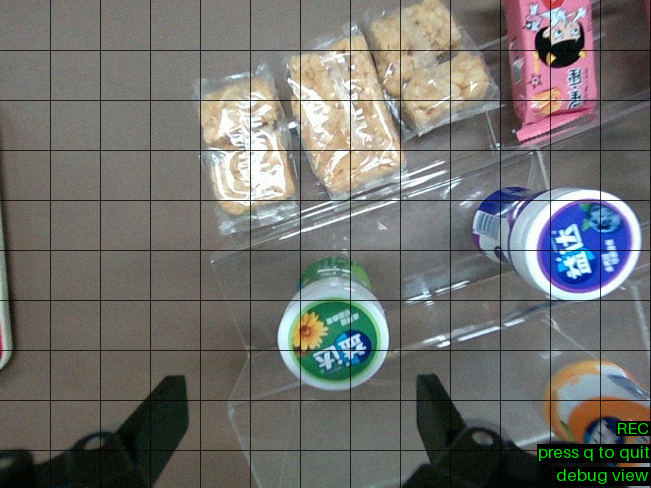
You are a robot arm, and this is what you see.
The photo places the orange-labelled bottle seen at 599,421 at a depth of 18 cm.
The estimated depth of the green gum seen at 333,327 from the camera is 19 cm.
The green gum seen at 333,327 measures 5 cm across.
